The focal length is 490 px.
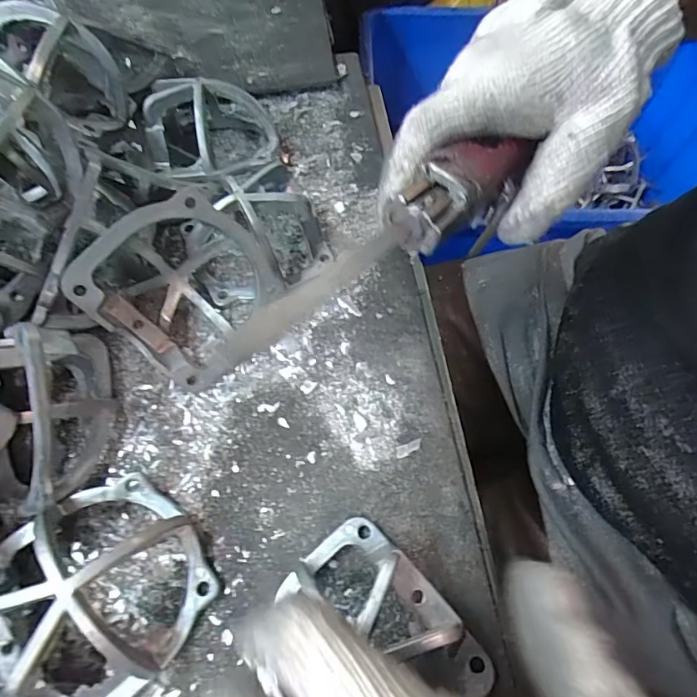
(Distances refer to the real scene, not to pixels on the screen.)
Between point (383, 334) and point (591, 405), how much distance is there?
146 millimetres

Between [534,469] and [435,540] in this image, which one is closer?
[435,540]

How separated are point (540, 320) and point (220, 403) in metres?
0.248

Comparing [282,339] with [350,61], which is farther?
[350,61]

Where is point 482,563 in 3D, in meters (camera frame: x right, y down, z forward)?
(0.059, 0.095, 0.216)

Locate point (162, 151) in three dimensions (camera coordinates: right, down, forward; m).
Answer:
(-0.112, -0.119, 0.294)

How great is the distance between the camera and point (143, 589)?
0.704 ft

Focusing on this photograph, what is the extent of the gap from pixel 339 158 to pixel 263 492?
0.724ft

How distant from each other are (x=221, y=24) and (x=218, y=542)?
365 millimetres

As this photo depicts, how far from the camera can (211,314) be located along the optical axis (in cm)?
27.0

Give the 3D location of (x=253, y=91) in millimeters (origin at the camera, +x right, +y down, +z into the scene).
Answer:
(-69, -185, 351)

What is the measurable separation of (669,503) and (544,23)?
25.3cm

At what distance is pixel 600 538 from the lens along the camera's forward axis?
31.7cm

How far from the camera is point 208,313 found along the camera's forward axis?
271 mm

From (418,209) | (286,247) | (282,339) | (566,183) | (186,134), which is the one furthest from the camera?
(186,134)

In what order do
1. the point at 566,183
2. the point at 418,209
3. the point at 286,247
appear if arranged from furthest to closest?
the point at 286,247 → the point at 566,183 → the point at 418,209

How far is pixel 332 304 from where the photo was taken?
279 mm

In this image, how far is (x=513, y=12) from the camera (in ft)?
0.740

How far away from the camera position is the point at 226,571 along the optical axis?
0.714 feet

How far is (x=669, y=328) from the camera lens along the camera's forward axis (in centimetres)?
27.1

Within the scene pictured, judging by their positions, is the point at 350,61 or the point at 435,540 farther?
the point at 350,61

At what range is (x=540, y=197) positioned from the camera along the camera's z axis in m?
0.214

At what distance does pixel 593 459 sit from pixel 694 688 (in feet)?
0.440
